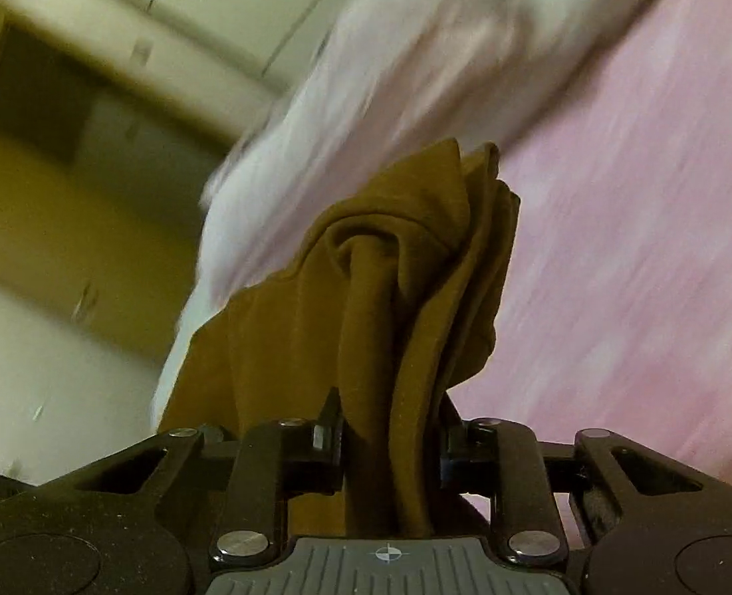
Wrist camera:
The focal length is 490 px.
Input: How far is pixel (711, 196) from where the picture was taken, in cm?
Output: About 34.2 centimetres.
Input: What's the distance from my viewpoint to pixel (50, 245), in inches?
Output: Pixel (50, 245) sits about 84.1 inches away.
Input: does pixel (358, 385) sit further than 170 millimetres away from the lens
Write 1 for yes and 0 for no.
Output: 0
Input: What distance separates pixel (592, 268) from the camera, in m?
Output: It's roughly 0.433 metres from the lens.
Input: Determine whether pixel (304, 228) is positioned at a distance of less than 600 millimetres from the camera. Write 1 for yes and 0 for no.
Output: 0
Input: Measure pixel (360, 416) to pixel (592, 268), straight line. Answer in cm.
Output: Looks like 39.3 centimetres.
